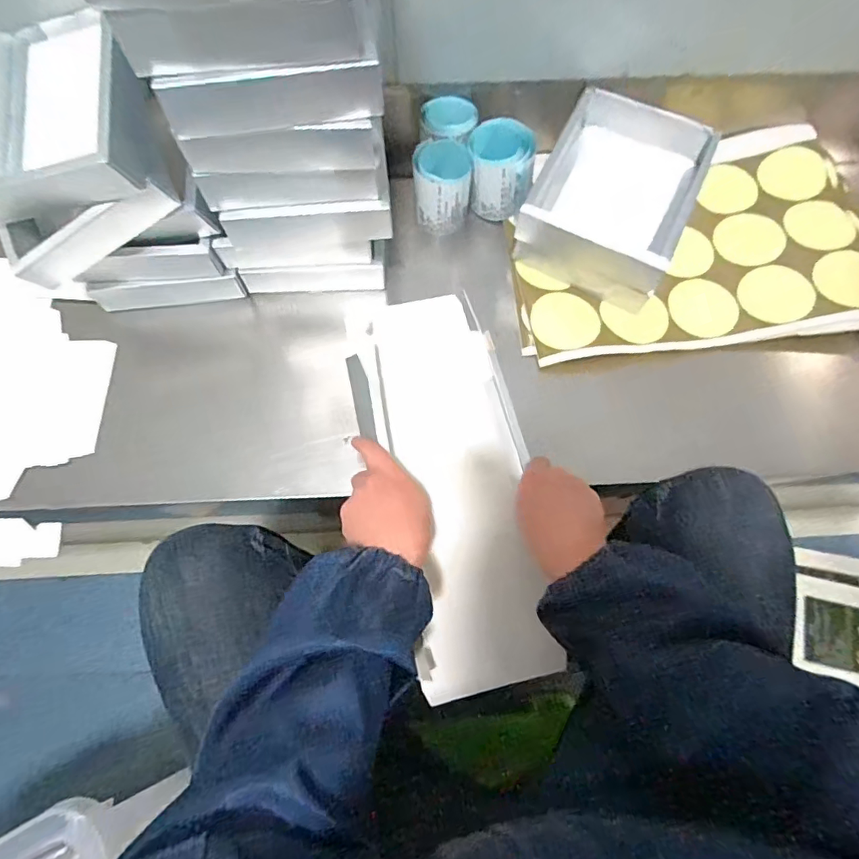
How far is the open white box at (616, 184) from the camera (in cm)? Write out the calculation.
Endpoints: (650, 105), (572, 287)
Real size ≈ 23.1 cm
Size in pixels = √((650 - 572)² + (287 - 105)²) = 198 px
Focal length ≈ 510 px
Distance = focal length · real size / size in pixels = 510 · 23.1 / 198 = 59.5 cm
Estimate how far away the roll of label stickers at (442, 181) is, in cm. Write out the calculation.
Endpoints: (442, 139), (442, 235)
Real size ≈ 11.3 cm
Size in pixels = 235 - 139 = 96 px
Distance = focal length · real size / size in pixels = 510 · 11.3 / 96 = 60.0 cm
